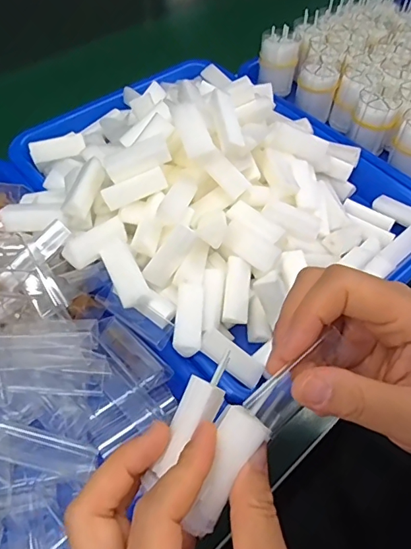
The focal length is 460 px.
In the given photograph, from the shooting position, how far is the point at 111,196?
12.77 inches

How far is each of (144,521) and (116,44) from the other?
894 millimetres

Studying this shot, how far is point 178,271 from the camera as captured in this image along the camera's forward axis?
1.045 ft

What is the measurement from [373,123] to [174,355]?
0.287 m

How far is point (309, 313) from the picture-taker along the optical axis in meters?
0.203

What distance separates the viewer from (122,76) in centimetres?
90.4

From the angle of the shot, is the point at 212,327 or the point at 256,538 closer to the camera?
the point at 256,538

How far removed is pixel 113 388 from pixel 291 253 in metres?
0.155

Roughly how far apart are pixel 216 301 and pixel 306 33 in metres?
0.342

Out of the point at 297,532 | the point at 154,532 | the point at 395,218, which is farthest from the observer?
the point at 395,218

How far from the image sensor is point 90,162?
1.087ft

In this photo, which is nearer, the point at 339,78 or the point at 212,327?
the point at 212,327

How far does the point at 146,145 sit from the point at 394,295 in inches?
7.80

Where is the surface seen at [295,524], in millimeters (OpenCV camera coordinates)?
(66, 183, 353)

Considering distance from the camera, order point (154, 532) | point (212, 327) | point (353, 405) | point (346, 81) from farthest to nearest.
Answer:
1. point (346, 81)
2. point (212, 327)
3. point (353, 405)
4. point (154, 532)

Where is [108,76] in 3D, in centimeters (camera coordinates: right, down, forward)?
(-19.2, -39.1, 89.6)

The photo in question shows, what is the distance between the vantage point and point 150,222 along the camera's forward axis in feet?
1.020

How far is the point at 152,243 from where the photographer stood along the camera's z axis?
12.38 inches

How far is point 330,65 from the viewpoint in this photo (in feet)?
1.485

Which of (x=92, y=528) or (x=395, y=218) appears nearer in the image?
(x=92, y=528)

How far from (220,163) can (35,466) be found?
0.229 metres

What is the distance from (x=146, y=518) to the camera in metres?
0.174

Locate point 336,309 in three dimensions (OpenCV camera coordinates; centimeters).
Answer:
(5.6, 1.5, 20.1)
